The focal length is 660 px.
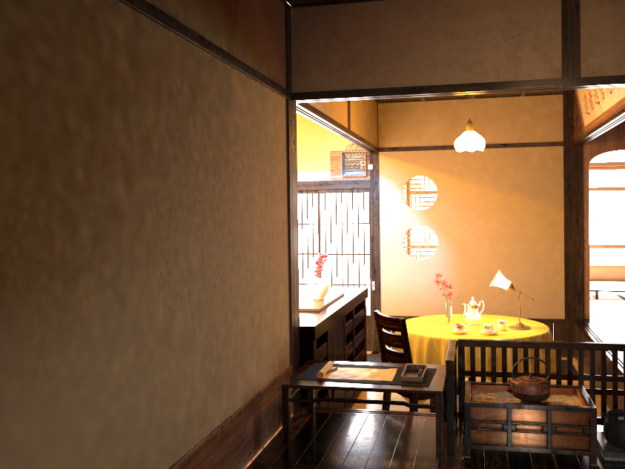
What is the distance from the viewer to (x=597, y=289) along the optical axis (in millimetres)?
9263

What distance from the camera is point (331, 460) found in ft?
11.2

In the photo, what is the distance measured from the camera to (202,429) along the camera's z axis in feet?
9.36

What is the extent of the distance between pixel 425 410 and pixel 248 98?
3407 mm

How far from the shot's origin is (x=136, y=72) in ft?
7.58

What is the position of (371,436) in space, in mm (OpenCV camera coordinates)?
(340, 1151, 3766)

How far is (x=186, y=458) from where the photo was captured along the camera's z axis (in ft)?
8.76

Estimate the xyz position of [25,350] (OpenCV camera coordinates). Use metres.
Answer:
(-0.75, 0.30, 1.75)

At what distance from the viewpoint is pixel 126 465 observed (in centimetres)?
224

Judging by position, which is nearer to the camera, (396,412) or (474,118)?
(396,412)

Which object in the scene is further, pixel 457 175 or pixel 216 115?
pixel 457 175

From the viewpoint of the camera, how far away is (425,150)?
784 centimetres

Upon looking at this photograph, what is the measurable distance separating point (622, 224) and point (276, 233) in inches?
531

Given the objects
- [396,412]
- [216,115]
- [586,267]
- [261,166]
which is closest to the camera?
[216,115]

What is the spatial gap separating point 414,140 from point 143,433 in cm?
608

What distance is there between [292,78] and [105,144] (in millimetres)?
2262

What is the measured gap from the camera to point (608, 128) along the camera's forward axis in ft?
19.2

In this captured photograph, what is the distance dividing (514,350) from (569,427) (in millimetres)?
691

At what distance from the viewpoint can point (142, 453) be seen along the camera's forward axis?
2353 mm

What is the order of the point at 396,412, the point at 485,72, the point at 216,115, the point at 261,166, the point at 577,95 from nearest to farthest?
the point at 216,115, the point at 261,166, the point at 485,72, the point at 396,412, the point at 577,95

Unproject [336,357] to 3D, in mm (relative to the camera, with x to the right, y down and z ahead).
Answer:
(191, 952, 5103)

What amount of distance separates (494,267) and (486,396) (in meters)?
4.30

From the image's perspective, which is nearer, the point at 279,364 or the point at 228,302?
the point at 228,302
